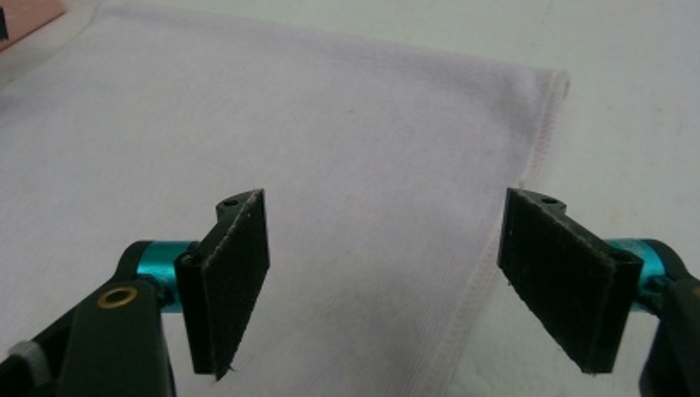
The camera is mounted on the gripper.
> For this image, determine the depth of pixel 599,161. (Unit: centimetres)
around 16 cm
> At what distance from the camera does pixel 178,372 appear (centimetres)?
around 14 cm
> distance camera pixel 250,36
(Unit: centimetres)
around 27 cm
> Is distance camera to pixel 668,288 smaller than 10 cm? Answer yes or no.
yes
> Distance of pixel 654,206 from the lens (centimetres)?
around 14 cm
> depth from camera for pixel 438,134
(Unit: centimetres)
around 18 cm
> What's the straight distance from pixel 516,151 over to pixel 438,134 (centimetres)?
around 4 cm
